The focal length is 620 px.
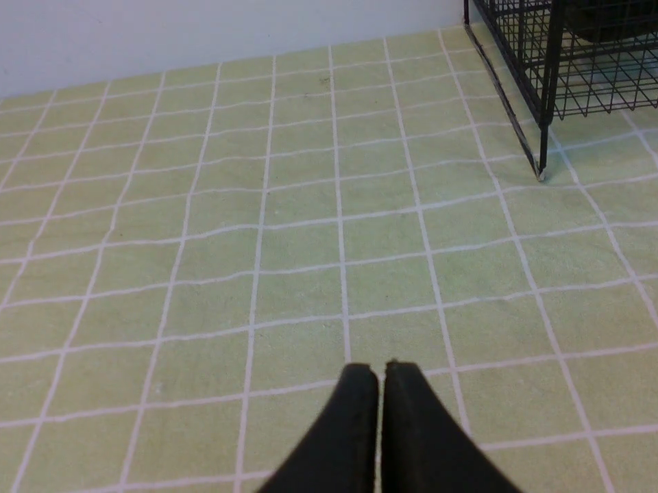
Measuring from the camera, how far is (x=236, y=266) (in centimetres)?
36.0

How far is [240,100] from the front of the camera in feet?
1.701

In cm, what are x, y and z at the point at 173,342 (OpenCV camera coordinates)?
(-7.9, 4.9, 32.1)

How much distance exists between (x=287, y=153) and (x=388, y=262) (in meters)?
0.143

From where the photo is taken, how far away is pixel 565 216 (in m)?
0.350

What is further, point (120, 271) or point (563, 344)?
point (120, 271)

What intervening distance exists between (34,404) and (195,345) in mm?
77

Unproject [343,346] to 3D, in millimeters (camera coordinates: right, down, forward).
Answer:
(7, 49, 302)

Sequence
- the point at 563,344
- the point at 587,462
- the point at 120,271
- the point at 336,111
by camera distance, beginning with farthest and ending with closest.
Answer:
the point at 336,111 → the point at 120,271 → the point at 563,344 → the point at 587,462

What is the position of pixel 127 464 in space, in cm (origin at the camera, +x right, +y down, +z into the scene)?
(-8.5, 9.3, 27.0)

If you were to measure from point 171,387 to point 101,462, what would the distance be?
0.043 meters

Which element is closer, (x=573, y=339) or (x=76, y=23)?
(x=573, y=339)

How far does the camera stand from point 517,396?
267 mm

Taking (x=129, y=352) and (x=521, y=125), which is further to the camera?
(x=521, y=125)

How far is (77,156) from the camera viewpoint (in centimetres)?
48.3

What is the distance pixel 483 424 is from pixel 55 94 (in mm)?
487

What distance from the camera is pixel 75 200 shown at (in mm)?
435

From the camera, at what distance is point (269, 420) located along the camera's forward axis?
0.907ft

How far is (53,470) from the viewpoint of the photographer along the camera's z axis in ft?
0.894

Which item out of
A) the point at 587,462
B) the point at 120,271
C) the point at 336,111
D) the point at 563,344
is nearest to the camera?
the point at 587,462

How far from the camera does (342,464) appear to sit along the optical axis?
3.09 inches

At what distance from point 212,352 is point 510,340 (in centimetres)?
14.6

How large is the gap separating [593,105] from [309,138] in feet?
0.684
